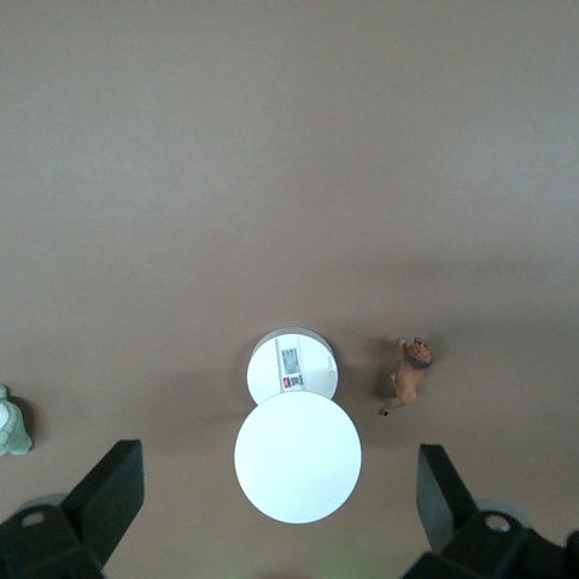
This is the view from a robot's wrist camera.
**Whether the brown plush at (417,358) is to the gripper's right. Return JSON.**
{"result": true}

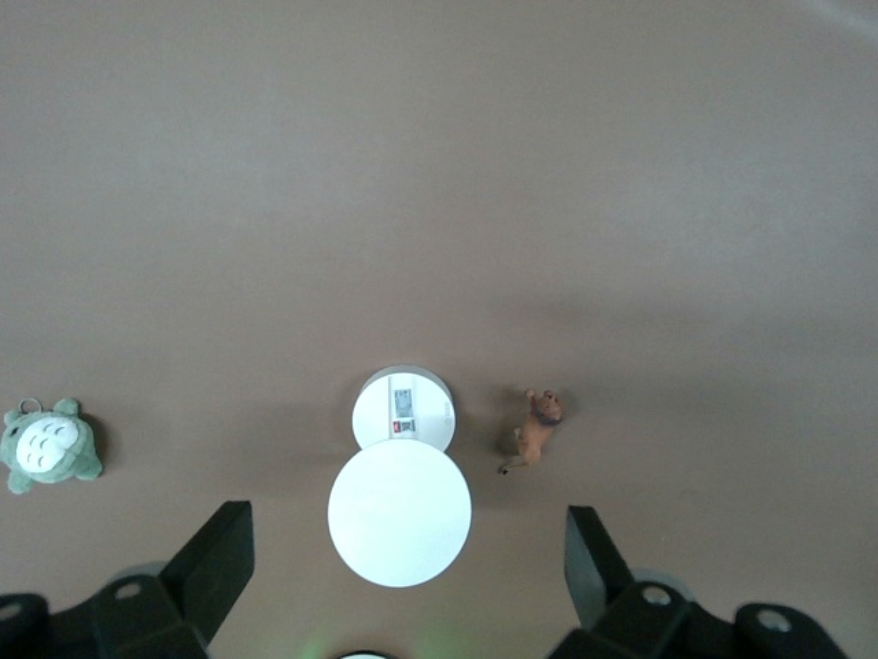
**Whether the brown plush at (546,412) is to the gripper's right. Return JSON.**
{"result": true}

